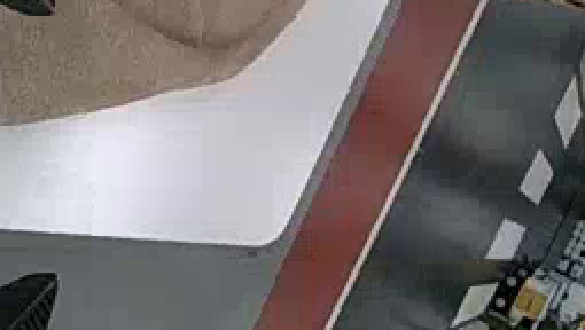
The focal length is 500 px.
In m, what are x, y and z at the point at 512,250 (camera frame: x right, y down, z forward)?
(3.283, 1.281, 7.775)

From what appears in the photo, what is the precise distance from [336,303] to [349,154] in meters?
1.102

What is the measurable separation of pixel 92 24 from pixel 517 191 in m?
6.495

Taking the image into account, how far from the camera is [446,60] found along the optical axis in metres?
2.919

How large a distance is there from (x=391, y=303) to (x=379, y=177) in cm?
155.4

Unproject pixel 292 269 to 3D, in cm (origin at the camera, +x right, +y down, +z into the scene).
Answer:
(-0.5, 50.7, 246.6)

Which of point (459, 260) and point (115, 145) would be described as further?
point (459, 260)

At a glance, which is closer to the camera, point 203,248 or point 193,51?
point 193,51

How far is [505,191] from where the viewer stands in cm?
569.5

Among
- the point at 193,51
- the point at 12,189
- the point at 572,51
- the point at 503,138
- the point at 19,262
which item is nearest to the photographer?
the point at 12,189

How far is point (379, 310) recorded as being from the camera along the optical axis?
3.857 m

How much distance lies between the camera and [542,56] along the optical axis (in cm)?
457.0

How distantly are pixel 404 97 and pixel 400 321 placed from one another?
2519 millimetres

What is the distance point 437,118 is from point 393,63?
85.2 cm

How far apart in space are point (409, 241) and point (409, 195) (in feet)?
1.778

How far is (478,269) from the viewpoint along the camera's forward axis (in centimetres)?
628.1

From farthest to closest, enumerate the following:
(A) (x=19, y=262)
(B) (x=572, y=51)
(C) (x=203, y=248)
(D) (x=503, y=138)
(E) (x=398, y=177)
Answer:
(B) (x=572, y=51)
(D) (x=503, y=138)
(E) (x=398, y=177)
(C) (x=203, y=248)
(A) (x=19, y=262)

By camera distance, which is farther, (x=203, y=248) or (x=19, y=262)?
(x=203, y=248)

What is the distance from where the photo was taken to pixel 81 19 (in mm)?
302

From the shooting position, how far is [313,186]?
7.546 feet

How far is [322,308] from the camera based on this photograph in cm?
296.7

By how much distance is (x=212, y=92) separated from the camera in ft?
1.403

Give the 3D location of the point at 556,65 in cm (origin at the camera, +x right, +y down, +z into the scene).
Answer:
(265.2, -101.4, 517.1)
